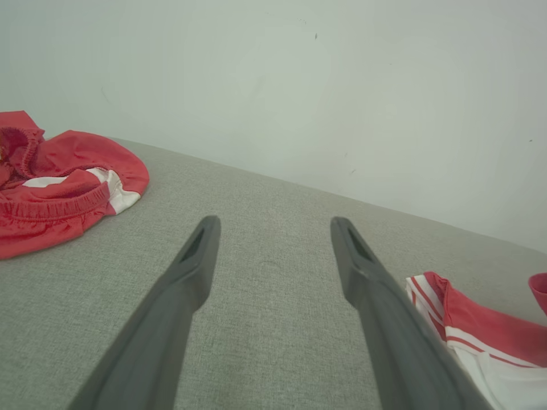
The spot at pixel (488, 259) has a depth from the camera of 42.8 cm.
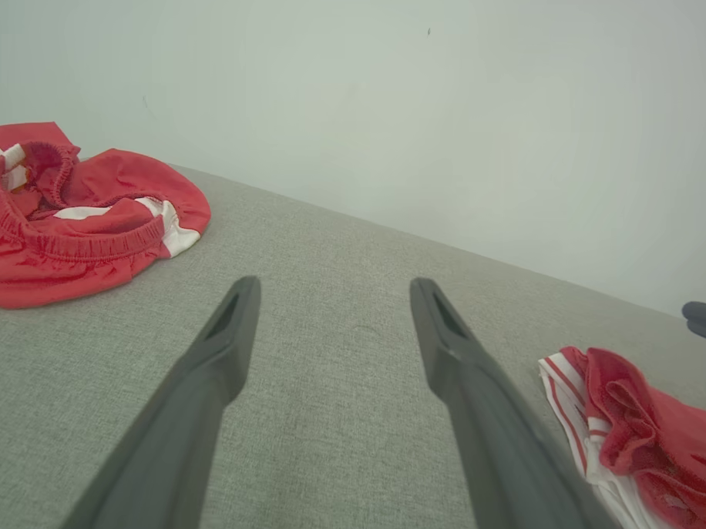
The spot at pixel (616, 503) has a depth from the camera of 21.1 cm.
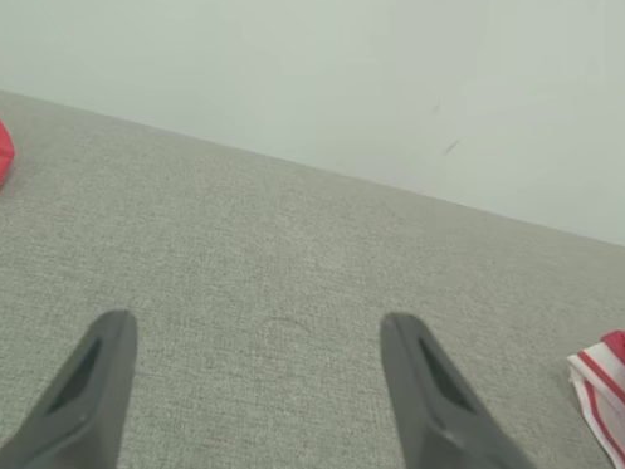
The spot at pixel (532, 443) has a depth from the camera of 26.2 cm.
